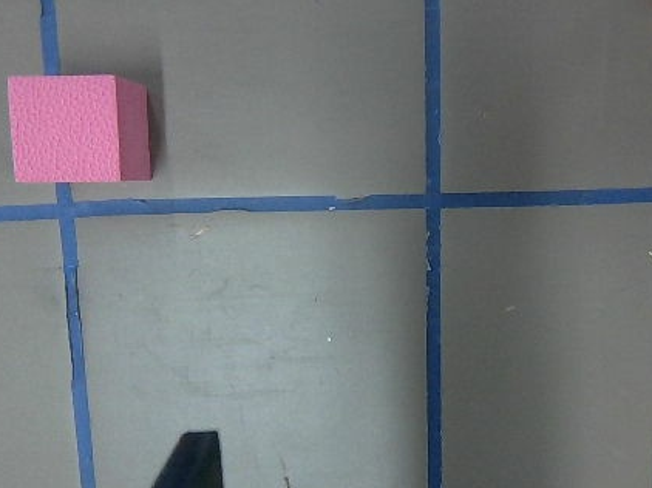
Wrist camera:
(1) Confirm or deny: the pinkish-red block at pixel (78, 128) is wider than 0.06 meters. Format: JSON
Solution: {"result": true}
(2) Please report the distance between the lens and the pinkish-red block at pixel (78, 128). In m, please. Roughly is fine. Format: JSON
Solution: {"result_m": 0.40}
